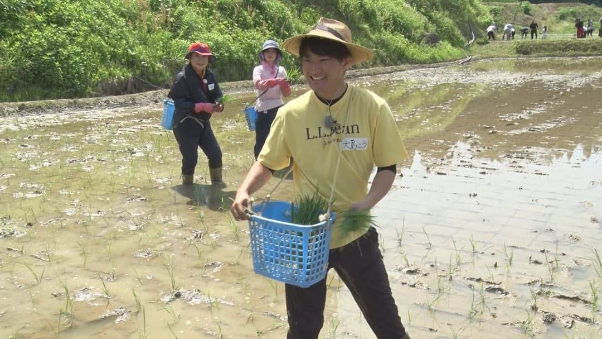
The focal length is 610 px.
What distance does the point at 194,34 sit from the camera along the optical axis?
15.8 metres

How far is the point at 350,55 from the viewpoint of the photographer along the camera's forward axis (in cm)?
253

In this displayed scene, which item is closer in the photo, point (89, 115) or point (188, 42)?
point (89, 115)

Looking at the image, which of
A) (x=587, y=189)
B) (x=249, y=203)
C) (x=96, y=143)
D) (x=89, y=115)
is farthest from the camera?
(x=89, y=115)

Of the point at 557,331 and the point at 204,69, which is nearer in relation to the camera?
the point at 557,331

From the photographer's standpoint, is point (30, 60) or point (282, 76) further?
point (30, 60)

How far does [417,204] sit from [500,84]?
38.7 ft

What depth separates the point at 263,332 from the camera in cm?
332

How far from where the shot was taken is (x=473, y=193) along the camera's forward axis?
19.5 feet

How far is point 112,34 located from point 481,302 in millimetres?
12099

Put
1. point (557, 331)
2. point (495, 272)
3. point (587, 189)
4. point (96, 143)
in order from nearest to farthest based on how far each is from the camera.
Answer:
point (557, 331), point (495, 272), point (587, 189), point (96, 143)

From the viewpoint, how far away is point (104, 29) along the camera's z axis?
13680 mm

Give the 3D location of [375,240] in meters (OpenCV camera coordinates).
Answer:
(0.32, 0.30, 2.59)

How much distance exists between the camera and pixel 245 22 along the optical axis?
1806cm

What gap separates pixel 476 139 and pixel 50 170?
18.8 ft

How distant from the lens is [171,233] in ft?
16.1

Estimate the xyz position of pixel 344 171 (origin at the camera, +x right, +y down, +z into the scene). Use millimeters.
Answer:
(182, 7, 2514)

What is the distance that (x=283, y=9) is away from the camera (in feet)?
65.5

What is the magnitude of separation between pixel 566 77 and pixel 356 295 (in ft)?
58.0

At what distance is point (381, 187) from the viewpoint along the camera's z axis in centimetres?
245

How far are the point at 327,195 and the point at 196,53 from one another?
3.75 meters

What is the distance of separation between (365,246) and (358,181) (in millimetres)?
270

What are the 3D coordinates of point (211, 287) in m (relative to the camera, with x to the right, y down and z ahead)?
(-0.57, 0.76, 3.87)
